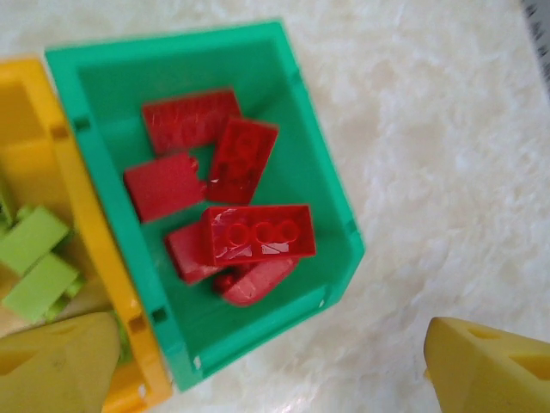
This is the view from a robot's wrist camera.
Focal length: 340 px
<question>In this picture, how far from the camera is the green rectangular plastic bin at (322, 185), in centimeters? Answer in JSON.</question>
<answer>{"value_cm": 19.4}</answer>
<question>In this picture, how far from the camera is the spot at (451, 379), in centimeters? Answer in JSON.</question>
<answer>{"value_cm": 8.2}</answer>
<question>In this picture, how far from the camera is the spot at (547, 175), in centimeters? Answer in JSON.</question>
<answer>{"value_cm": 40.1}</answer>
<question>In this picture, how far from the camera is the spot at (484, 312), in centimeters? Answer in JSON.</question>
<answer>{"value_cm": 33.9}</answer>
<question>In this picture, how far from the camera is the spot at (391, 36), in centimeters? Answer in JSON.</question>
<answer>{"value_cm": 32.5}</answer>
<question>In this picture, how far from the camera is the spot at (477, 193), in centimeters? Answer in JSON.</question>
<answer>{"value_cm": 35.1}</answer>
